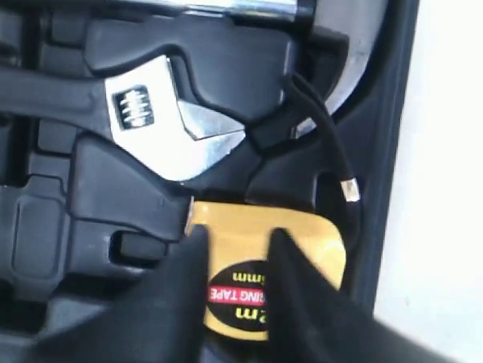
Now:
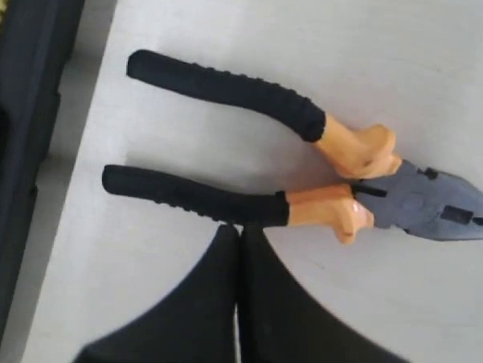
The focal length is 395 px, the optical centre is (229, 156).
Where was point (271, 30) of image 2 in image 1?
out of view
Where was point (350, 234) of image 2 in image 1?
out of view
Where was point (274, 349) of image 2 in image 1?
on the gripper
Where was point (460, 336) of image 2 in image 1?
out of view
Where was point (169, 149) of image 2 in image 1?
out of view
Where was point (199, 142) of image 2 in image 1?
out of view
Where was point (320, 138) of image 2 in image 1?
out of view
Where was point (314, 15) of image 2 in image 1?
out of view
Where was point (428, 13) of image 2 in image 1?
out of view
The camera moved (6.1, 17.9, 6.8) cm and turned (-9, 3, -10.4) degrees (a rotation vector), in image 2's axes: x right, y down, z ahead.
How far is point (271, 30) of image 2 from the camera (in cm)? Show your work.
Same point in image 1: out of view, so can't triangulate
Depth by eye ≈ 14.2 cm
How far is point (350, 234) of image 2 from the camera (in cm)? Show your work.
Same point in image 1: out of view, so can't triangulate
Depth by eye ≈ 14.2 cm
